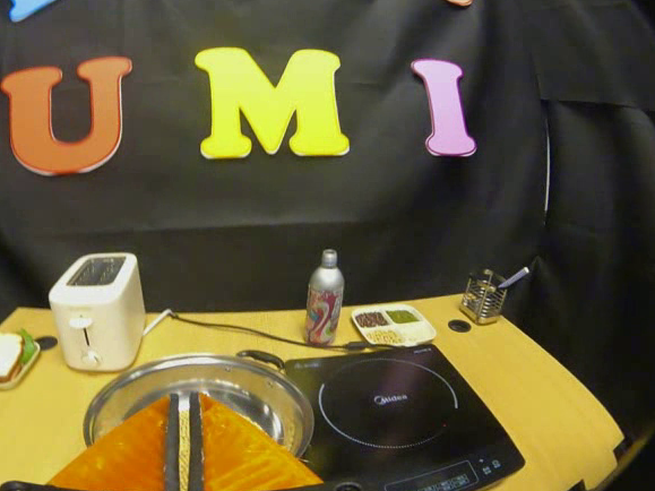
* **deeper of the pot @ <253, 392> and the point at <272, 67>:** point at <272, 67>
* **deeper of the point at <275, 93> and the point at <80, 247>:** point at <275, 93>
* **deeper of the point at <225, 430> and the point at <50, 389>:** point at <50, 389>
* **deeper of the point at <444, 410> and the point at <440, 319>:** point at <440, 319>
